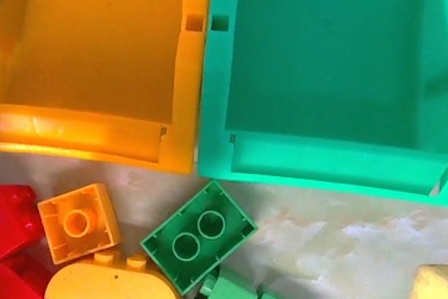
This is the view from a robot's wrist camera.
(1) With the camera turned upside down around its lens axis, which side of the green brick at pixel (x=211, y=225) would the orange brick at pixel (x=79, y=222) be on, left or right?
Solution: right
(2) If the arm picks up the orange brick at pixel (x=79, y=222) and sets it down on the green brick at pixel (x=211, y=225), is its sideways motion in the image rightward?
Solution: yes
